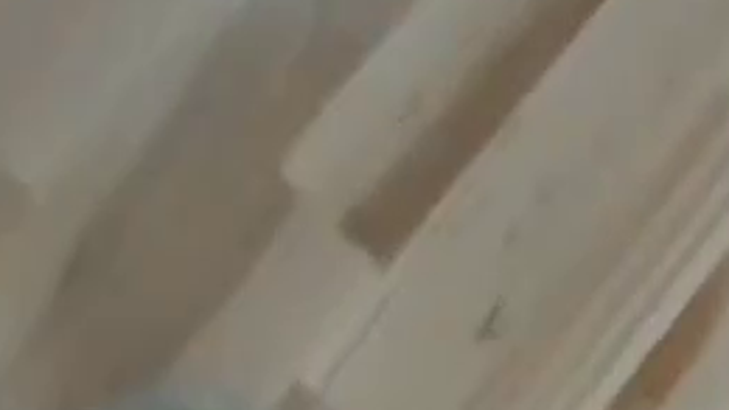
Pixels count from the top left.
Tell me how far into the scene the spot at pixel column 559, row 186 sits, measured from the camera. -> I'd estimate 28.6 centimetres.
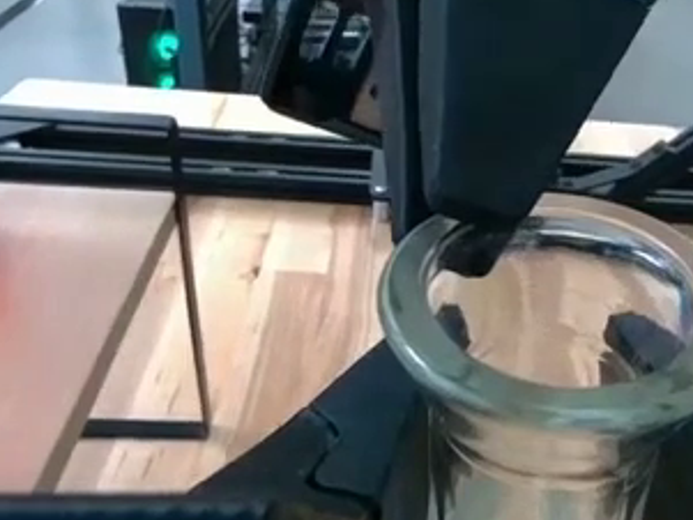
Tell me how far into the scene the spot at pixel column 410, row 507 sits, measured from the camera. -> I'd estimate 7.2 centimetres.
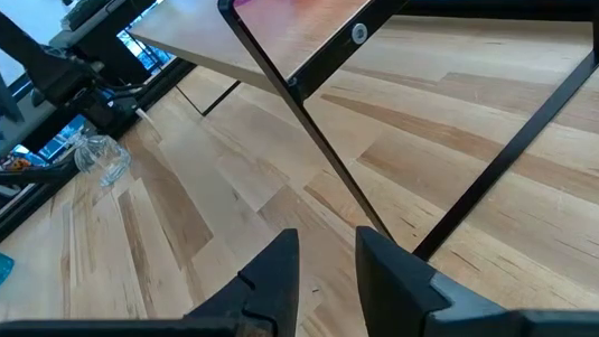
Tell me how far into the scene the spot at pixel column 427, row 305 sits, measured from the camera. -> I'd estimate 6.2 centimetres.
